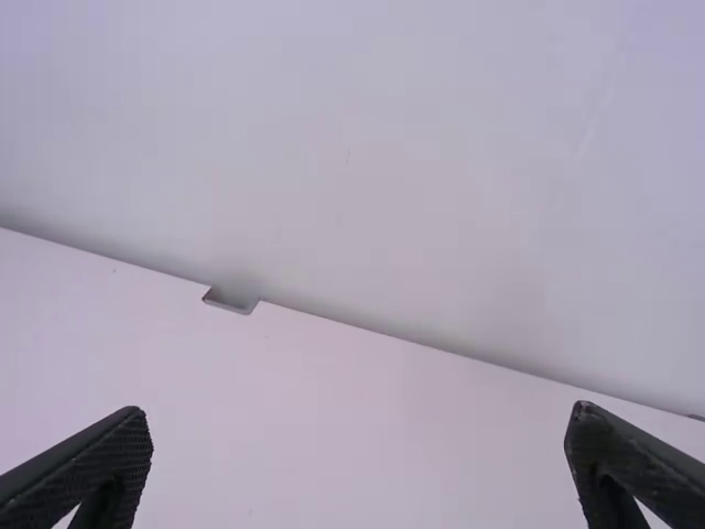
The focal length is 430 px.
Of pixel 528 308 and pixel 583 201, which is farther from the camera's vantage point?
pixel 528 308

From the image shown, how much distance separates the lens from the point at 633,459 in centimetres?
7.2

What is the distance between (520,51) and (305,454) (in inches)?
15.47

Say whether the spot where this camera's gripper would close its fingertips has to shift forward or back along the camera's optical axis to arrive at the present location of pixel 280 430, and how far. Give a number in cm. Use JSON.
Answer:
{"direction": "forward", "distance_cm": 30.4}

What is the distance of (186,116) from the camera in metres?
0.460

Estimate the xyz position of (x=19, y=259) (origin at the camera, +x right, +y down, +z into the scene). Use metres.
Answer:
(-0.421, -0.013, 0.538)

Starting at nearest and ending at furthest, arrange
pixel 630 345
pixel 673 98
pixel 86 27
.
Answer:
pixel 673 98 < pixel 86 27 < pixel 630 345

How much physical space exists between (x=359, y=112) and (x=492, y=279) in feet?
0.741

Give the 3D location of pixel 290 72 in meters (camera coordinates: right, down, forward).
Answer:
(-0.061, -0.188, 0.411)

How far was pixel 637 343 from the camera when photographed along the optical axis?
1.550 feet

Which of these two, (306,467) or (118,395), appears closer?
(306,467)

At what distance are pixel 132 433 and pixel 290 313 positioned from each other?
443mm

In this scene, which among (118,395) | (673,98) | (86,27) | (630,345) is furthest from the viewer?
(630,345)

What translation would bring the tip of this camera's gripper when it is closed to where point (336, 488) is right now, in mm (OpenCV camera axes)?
(-15, 150, 267)

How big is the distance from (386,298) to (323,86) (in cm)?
24.6

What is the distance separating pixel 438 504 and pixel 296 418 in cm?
14.7

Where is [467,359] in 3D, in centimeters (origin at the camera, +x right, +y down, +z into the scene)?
(13.4, 10.6, 50.9)

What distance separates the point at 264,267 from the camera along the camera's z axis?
54.1cm

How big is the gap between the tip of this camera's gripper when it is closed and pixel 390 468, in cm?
32.3

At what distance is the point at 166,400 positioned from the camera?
16.01 inches

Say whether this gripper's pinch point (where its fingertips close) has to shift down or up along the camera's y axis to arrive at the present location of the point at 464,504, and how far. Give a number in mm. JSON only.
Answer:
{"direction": "down", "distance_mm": 165}

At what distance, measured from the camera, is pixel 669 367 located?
1.570ft

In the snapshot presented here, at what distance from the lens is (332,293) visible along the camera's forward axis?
0.536 metres

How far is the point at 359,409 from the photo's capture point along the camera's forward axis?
0.430 m

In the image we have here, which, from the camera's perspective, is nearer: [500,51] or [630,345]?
[500,51]

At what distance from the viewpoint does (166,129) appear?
47.4 centimetres

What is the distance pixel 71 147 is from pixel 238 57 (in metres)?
0.258
